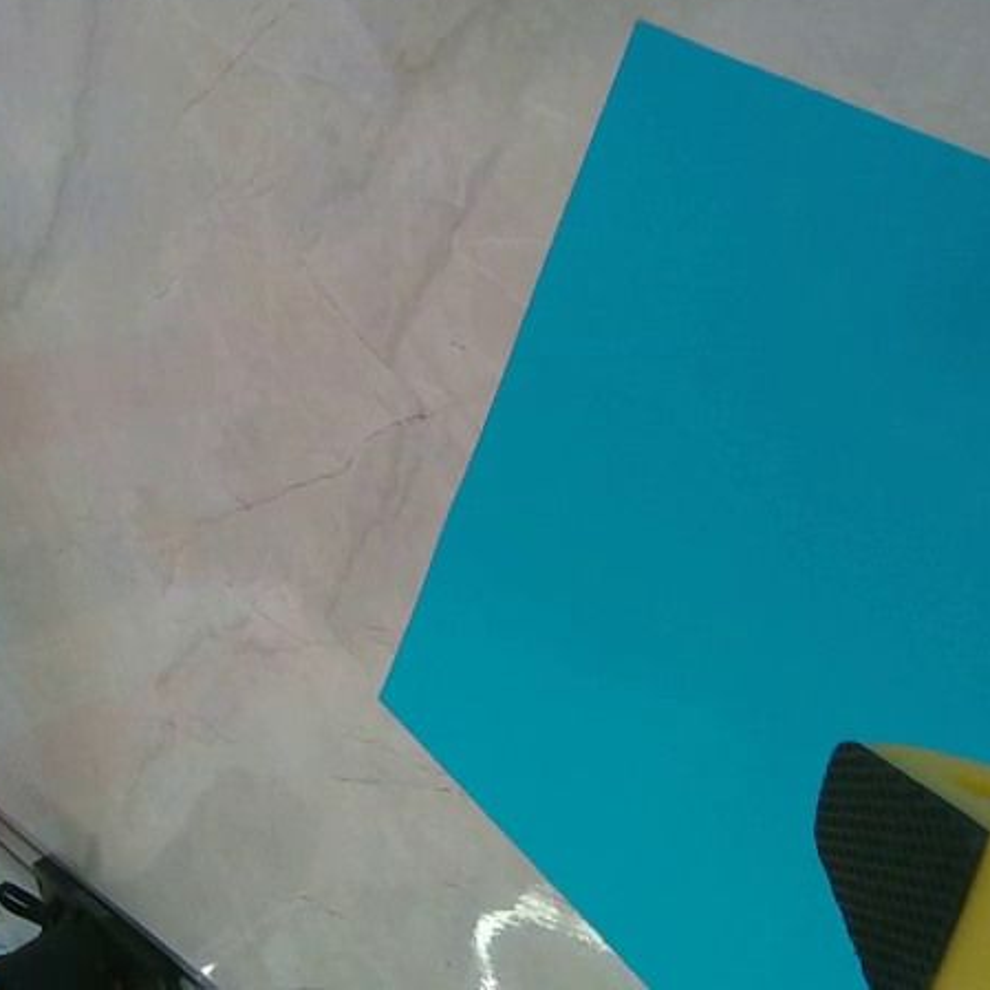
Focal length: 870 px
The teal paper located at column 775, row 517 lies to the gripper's right.
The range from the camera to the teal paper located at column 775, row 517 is 0.16 m.
